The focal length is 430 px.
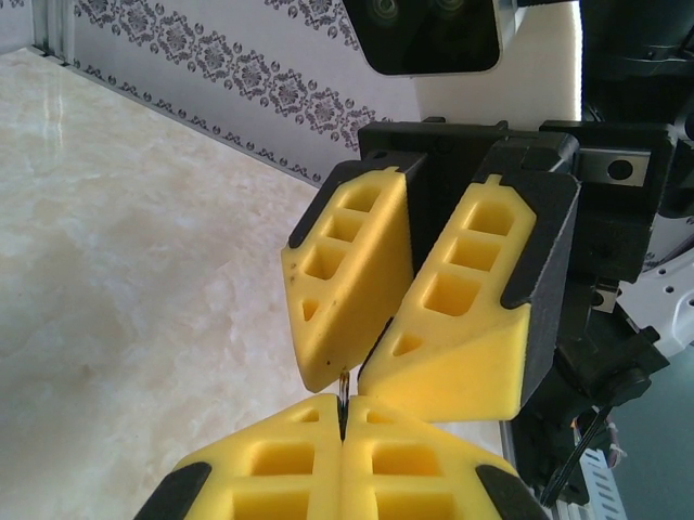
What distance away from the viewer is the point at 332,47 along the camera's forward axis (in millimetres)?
586

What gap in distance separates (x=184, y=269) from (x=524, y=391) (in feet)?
1.196

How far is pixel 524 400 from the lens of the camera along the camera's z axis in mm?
104

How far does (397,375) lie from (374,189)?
58mm

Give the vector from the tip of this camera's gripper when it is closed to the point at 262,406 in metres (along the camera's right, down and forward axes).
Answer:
(-0.062, 0.080, 0.247)

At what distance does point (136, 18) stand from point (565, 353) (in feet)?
2.317

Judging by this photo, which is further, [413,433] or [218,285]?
[218,285]

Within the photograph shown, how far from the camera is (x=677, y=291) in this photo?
0.351 metres

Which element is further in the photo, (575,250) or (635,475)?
(635,475)

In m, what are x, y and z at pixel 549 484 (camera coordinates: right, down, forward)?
(0.187, 0.198, 0.377)

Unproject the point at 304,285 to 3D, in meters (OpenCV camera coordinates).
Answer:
(-0.009, 0.006, 0.112)

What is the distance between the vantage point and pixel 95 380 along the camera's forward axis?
0.303 meters

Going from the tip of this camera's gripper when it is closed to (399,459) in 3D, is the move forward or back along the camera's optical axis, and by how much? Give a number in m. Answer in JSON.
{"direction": "back", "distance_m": 0.021}

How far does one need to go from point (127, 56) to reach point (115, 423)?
583mm

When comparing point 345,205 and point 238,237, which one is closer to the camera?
point 345,205

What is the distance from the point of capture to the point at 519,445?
41.0 cm

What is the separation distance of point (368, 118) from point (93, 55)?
1.437 feet

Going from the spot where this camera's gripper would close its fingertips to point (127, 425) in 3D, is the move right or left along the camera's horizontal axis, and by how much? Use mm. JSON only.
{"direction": "left", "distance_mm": 147}

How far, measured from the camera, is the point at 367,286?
0.117m

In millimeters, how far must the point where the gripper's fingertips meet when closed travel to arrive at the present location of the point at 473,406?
30

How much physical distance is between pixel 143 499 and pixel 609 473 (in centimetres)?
44.6

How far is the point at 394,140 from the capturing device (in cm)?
14.4

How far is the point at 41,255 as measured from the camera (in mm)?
358

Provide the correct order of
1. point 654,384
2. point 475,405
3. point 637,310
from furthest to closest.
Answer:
point 654,384 > point 637,310 > point 475,405

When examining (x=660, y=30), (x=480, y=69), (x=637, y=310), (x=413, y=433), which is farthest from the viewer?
(x=637, y=310)

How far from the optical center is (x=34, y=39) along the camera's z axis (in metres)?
0.616

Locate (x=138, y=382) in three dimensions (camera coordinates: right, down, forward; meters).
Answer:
(-0.149, 0.089, 0.314)
